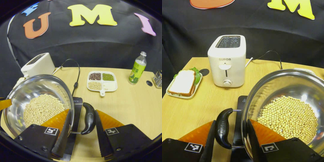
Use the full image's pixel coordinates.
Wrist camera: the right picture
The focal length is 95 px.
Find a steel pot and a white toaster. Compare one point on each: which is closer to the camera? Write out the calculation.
Steel pot: at (307, 85), depth ≈ 21.3 cm
White toaster: at (226, 61), depth ≈ 25.5 cm
Compare the depths: 21.3 < 25.5
Closer: steel pot
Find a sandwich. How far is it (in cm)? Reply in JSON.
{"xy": [184, 83], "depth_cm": 30.9}
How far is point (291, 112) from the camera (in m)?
0.21
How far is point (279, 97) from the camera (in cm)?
24.4
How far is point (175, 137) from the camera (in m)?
0.19
